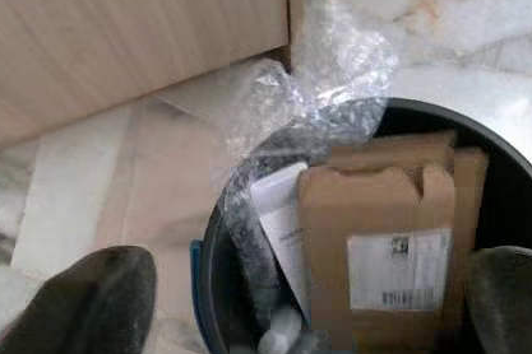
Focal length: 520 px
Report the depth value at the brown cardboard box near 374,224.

45.0 cm

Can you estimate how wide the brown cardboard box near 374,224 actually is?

12.7 cm

